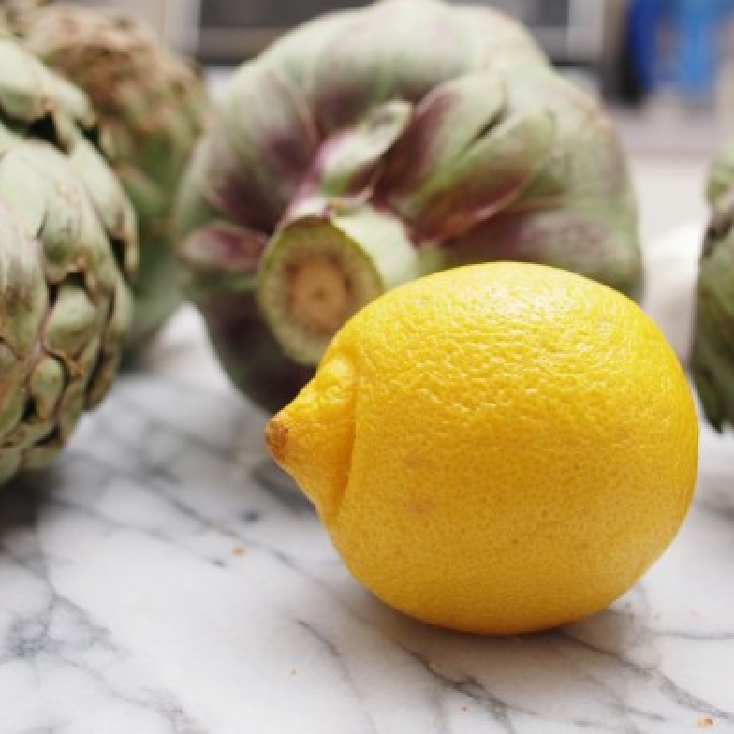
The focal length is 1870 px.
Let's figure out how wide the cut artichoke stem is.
2.4 centimeters

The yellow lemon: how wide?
6.7 centimeters

